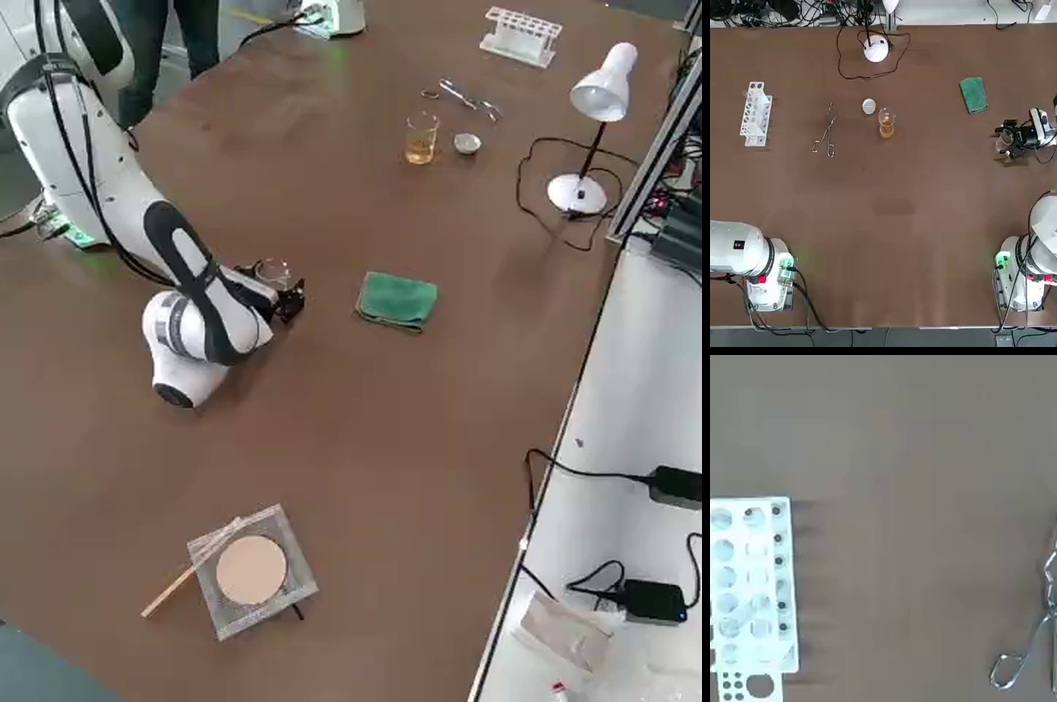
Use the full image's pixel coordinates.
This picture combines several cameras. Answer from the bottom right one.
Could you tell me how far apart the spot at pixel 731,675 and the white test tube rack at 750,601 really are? 84 mm
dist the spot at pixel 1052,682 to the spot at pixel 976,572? 174 mm
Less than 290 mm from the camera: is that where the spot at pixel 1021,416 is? no
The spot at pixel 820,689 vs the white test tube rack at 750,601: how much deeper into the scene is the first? 104 mm
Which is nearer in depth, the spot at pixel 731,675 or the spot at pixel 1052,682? the spot at pixel 731,675
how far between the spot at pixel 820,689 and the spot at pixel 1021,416 416 mm
